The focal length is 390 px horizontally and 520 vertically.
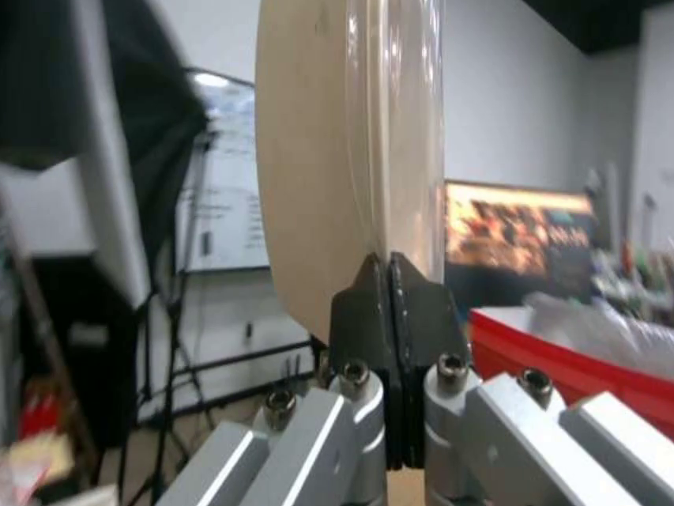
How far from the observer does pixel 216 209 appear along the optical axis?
2351 mm

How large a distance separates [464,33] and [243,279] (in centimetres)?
270.1

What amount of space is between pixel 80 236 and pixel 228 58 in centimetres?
118.2

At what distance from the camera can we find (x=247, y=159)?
245.1 cm

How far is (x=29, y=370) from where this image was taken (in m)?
1.986

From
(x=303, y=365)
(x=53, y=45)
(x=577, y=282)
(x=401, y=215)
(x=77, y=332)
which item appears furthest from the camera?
(x=303, y=365)

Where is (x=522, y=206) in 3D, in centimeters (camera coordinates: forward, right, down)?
(143.0, 71.3, -13.2)

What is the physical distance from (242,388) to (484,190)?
2.032 metres

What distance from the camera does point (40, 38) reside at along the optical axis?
0.671m

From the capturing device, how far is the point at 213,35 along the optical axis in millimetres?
2429

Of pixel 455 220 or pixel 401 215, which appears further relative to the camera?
pixel 455 220

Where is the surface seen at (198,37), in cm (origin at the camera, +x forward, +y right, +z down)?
(238.2, -84.9, -99.7)

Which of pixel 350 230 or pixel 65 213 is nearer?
pixel 350 230

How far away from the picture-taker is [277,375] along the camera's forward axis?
2915 mm

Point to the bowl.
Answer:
(404, 119)

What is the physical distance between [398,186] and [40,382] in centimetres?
245.5

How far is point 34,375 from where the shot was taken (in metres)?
1.996

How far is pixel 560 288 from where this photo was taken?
4.647 ft
